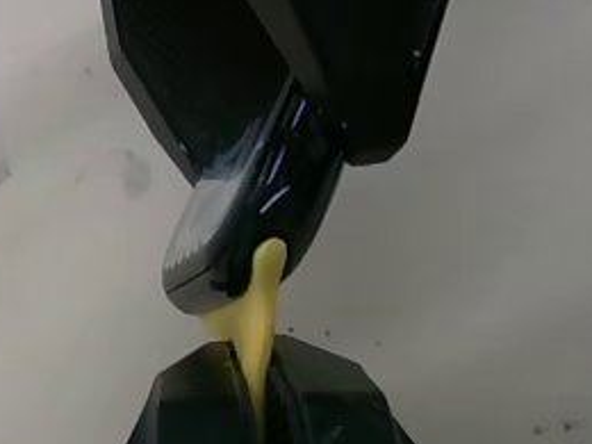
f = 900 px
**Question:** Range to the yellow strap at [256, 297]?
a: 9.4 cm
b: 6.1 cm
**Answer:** a: 9.4 cm

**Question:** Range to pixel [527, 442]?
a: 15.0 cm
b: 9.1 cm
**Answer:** a: 15.0 cm

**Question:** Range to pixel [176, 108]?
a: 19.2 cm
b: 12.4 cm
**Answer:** b: 12.4 cm

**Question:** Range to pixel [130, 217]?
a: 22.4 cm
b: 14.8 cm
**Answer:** a: 22.4 cm

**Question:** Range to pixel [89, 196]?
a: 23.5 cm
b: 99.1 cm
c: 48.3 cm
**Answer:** a: 23.5 cm

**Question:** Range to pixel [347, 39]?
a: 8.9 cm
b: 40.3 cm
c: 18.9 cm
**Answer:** a: 8.9 cm

